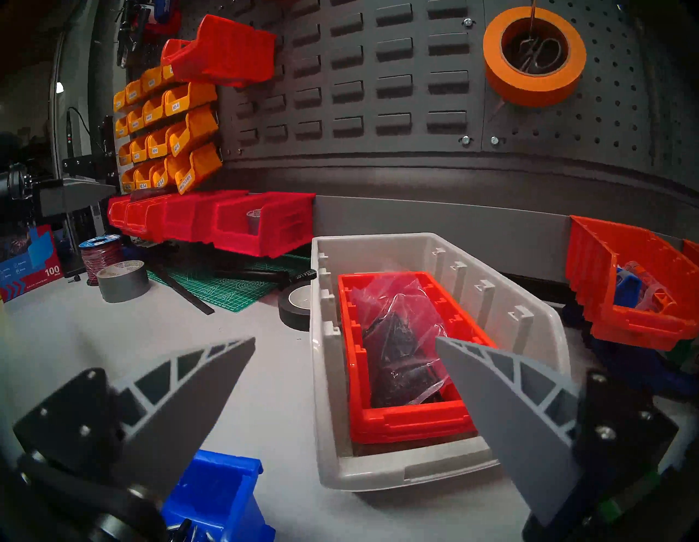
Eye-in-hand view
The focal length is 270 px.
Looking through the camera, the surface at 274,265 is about fifty-seven centimetres away.
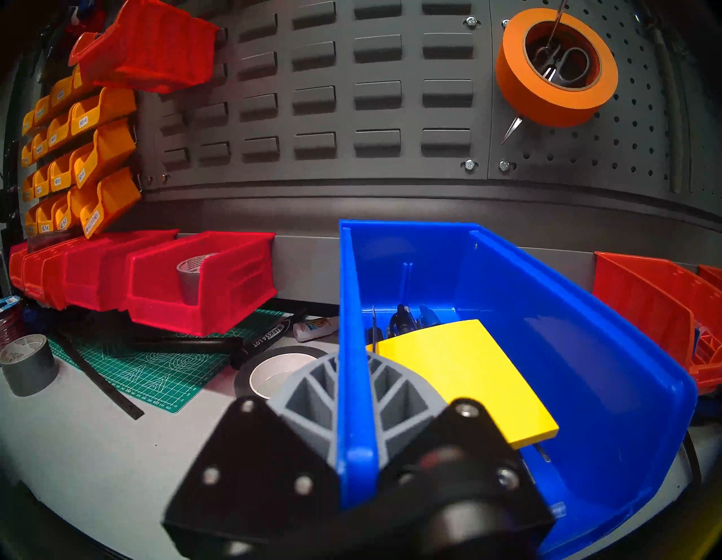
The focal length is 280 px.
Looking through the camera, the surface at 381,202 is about thirty-four centimetres away.
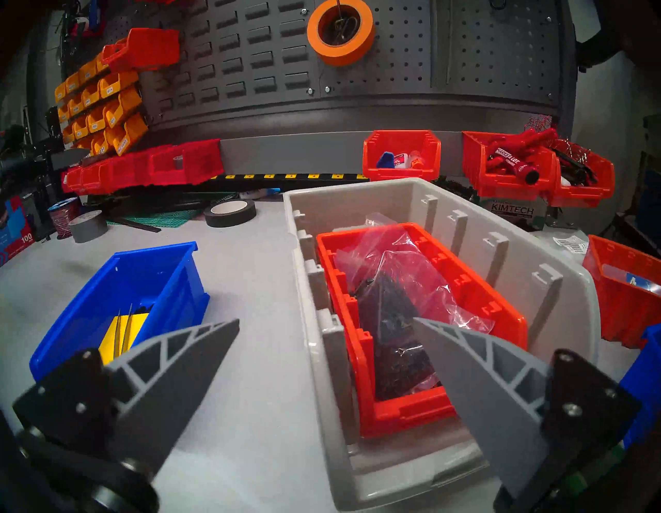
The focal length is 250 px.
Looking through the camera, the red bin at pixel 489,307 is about fifteen centimetres away.
